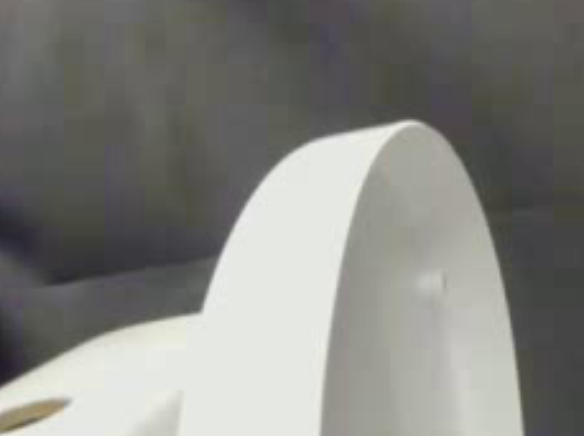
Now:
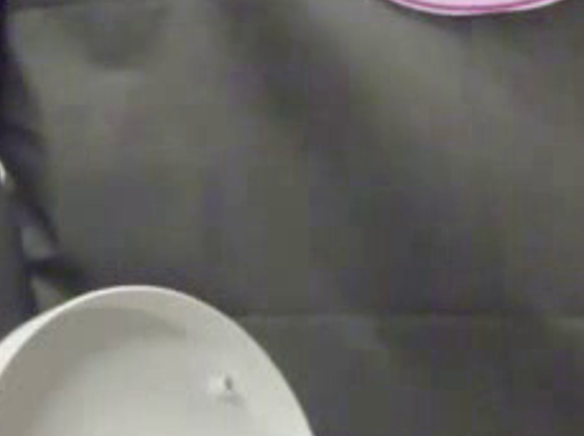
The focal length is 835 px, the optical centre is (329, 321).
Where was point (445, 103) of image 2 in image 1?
out of view
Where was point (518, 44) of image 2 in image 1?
out of view
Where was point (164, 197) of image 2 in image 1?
[122, 118]
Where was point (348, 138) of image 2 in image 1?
[339, 22]
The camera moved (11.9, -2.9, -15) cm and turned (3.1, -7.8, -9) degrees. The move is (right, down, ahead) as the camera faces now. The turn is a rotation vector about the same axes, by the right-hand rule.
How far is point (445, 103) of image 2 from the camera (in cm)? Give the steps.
Match in image 1: out of view, so can't triangulate
Estimated depth ~ 77.4 cm
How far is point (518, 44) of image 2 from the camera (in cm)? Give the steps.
Match in image 1: out of view, so can't triangulate
Estimated depth ~ 74.8 cm
